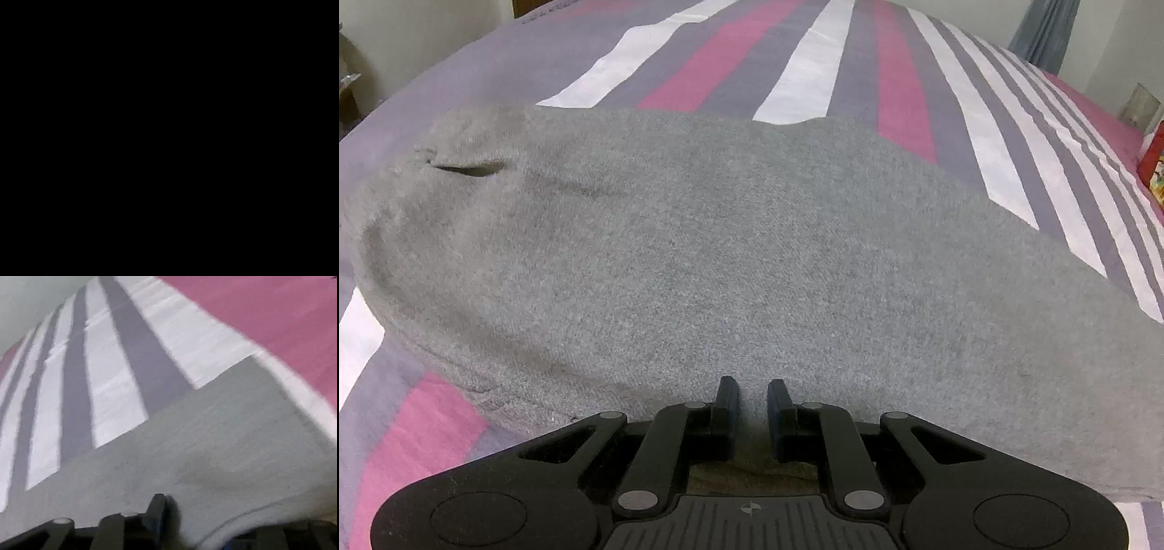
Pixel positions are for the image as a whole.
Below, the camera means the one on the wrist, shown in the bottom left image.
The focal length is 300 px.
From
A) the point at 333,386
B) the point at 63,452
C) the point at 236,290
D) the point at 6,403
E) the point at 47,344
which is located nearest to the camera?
the point at 333,386

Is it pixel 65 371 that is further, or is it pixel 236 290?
pixel 65 371

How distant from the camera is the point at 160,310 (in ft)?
1.456

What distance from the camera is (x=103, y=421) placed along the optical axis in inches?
12.17

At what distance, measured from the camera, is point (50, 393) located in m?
0.457

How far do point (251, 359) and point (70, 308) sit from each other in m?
0.821

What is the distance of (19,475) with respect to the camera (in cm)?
34.6

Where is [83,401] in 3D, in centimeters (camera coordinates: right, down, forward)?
(-10.6, -1.5, 37.1)

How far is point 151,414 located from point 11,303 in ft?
6.322

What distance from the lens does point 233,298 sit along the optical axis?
352mm

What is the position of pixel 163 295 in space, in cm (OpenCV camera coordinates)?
(-1.0, -19.6, 48.4)

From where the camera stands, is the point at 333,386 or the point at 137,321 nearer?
the point at 333,386

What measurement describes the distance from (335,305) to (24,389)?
0.559 meters

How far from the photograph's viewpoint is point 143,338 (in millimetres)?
399

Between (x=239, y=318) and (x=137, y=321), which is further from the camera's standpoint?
(x=137, y=321)

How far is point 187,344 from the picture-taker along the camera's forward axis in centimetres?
32.8

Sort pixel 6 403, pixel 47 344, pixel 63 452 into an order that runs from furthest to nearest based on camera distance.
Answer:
1. pixel 47 344
2. pixel 6 403
3. pixel 63 452

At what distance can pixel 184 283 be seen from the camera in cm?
47.6

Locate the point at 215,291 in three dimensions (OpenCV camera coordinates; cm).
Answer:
(6.3, -16.7, 39.3)

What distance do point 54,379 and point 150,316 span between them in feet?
0.626

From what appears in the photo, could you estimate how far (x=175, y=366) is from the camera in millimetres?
309

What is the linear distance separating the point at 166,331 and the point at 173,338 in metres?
0.028

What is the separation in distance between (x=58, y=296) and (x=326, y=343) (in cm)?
193.2
